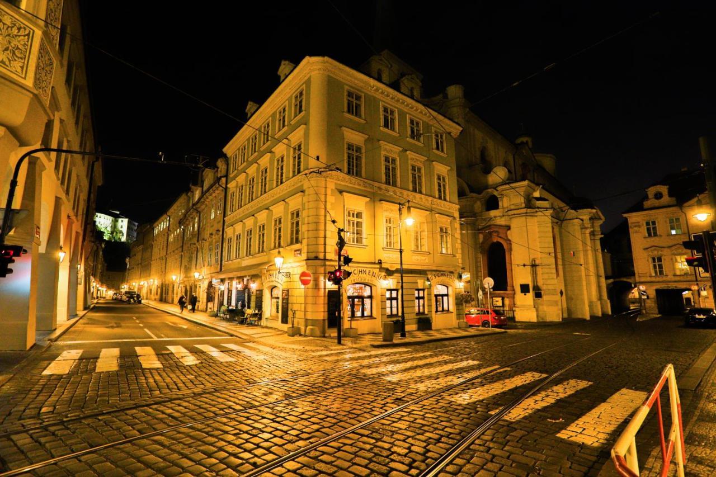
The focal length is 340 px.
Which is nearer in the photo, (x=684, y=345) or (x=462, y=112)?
(x=684, y=345)

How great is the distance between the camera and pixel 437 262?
23859 millimetres

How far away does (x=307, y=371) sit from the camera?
32.2ft

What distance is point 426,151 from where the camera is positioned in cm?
2509

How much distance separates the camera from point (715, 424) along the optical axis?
5.70 m

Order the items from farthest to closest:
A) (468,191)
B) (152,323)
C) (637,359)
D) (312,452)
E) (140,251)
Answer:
(140,251), (468,191), (152,323), (637,359), (312,452)

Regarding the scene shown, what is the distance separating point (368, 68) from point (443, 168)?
31.2 ft

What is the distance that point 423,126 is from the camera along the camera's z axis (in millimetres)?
25469

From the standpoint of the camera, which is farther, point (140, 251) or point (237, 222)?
point (140, 251)

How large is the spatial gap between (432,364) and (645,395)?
5.29 meters

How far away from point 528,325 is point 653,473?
25.9 m

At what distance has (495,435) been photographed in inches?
209

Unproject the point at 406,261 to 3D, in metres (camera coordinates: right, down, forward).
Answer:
(3.14, 1.53, 21.88)

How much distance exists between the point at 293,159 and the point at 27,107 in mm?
13920

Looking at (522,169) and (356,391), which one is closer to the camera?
(356,391)

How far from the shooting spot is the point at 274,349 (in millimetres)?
13891

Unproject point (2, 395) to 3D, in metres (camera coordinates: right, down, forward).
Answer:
(-7.40, 3.26, 7.01)

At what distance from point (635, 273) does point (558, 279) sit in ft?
51.4

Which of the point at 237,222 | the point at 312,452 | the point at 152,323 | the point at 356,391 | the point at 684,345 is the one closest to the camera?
the point at 312,452

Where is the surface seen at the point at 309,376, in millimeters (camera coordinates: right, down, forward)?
(-1319, 3767, 9188)

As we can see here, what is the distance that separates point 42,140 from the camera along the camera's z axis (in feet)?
40.2

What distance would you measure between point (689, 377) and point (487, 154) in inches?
1334

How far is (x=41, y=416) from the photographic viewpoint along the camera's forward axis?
582 centimetres
